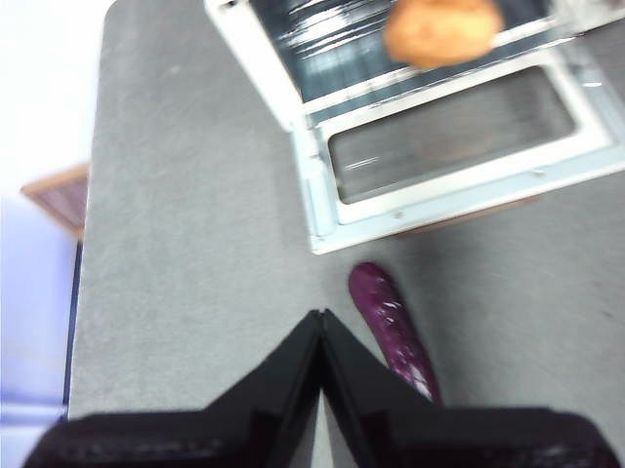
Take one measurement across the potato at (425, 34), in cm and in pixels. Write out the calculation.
Real size ≈ 9.1 cm
Opposite edges: (383, 34), (497, 34)
Apparent size = 497 - 383 = 114 px
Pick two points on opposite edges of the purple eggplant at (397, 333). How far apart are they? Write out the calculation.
Real size ≈ 3.6 cm
Opposite edges: (377, 343), (414, 326)
Apparent size = √((414 - 377)² + (343 - 326)²) = 41 px
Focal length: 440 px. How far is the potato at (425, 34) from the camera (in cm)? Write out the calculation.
Distance from the camera = focal length × real size / apparent size = 440 × 9.1 / 114 = 35.1 cm
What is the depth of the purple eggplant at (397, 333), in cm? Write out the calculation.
Distance from the camera = focal length × real size / apparent size = 440 × 3.6 / 41 = 38.6 cm
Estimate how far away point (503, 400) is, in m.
0.37
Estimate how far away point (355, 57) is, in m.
0.48
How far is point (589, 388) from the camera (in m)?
0.35
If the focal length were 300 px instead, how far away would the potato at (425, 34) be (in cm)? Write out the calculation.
Distance from the camera = focal length × real size / apparent size = 300 × 9.1 / 114 = 23.9 cm
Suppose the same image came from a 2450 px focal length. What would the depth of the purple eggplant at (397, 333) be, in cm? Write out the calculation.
Distance from the camera = focal length × real size / apparent size = 2450 × 3.6 / 41 = 215.1 cm
